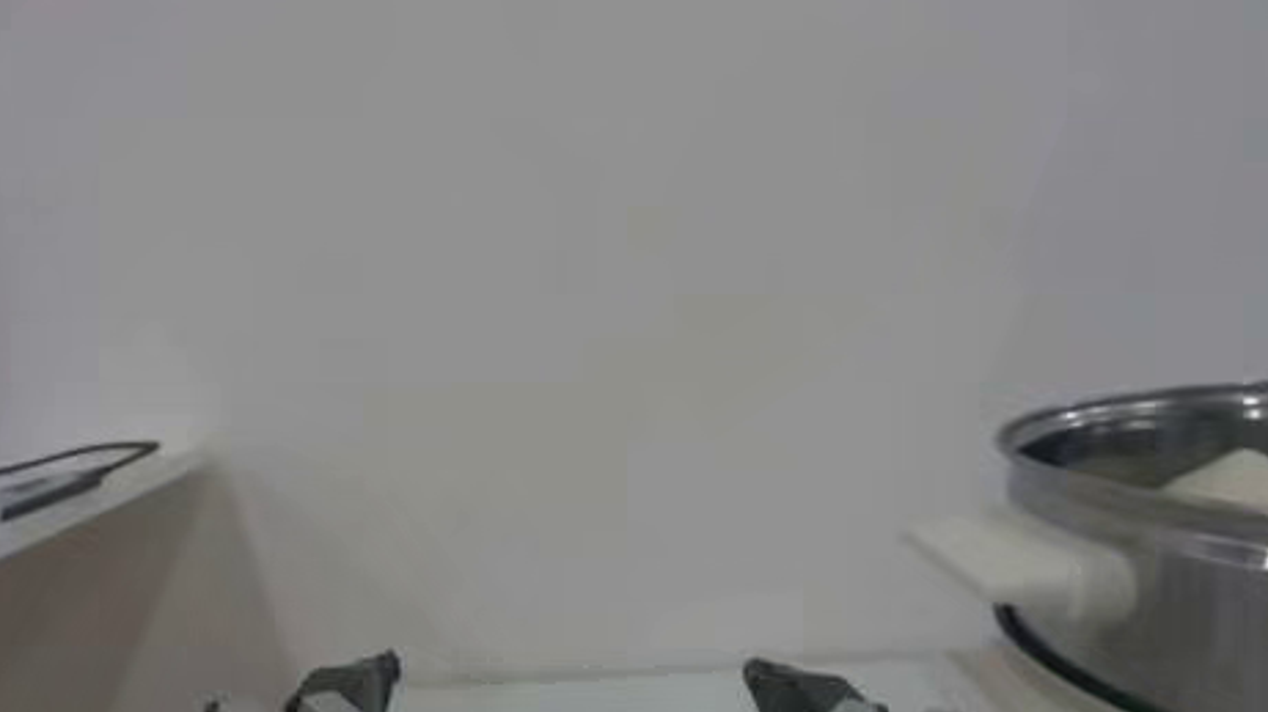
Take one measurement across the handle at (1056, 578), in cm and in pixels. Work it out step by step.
Actual size ~ 8.1 cm
Edges: (927, 526), (1130, 609)
Apparent size = sqrt((1130 - 927)**2 + (609 - 526)**2) = 219 px
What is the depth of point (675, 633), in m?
0.690
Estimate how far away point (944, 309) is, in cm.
63.8
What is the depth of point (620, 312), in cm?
66.0
